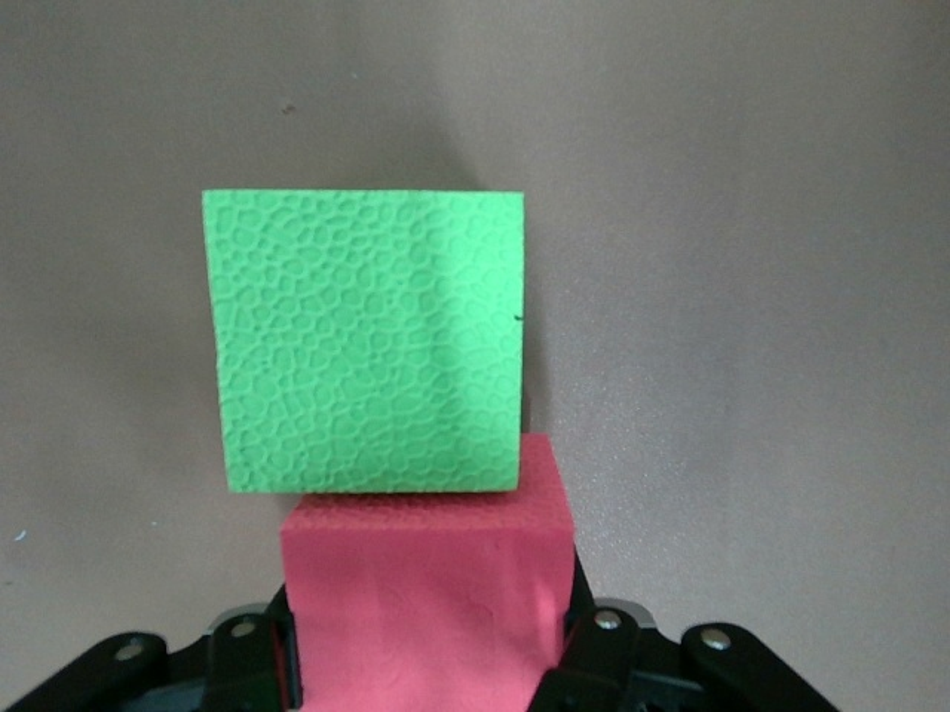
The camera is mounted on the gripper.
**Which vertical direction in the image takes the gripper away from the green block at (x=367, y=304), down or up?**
Down.

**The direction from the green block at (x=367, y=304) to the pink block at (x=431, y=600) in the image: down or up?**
Down.

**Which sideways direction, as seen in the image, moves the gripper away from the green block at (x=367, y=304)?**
Right.

